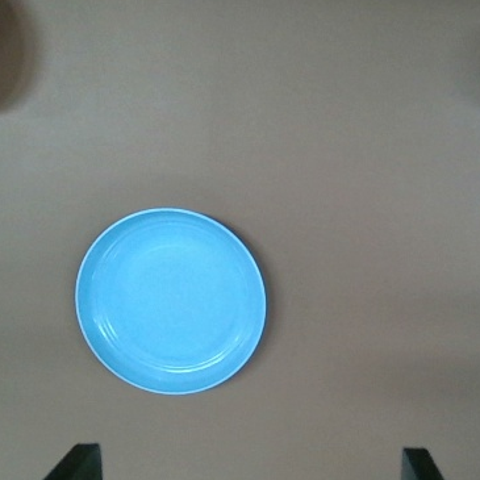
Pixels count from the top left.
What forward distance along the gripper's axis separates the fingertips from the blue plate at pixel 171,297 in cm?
about 38.4cm

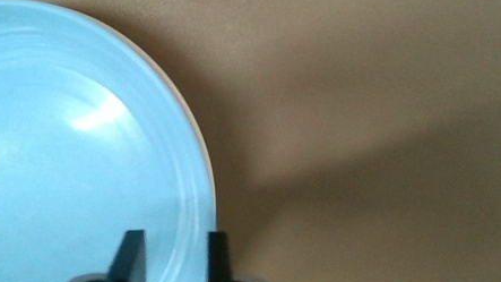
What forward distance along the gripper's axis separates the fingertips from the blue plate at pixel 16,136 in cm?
about 7.6cm

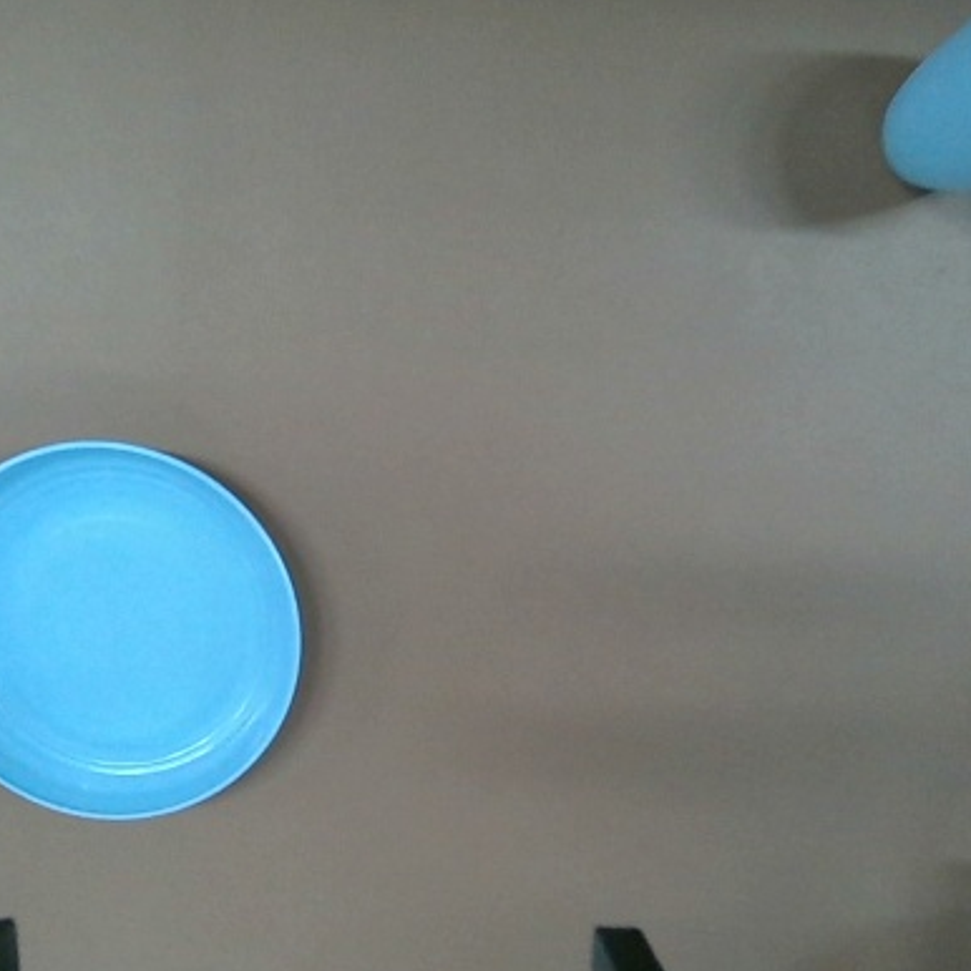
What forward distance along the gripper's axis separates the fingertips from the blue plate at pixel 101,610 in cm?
about 35.1cm

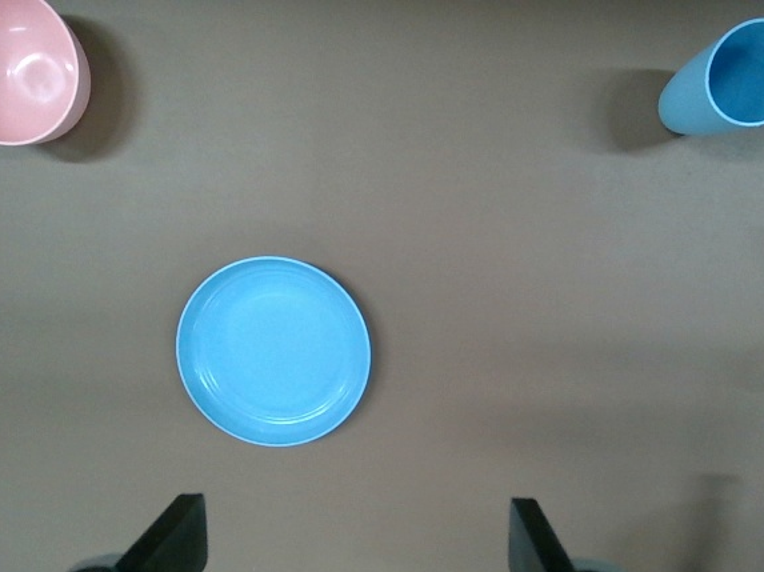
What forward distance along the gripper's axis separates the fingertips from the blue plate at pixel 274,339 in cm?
about 38.0cm

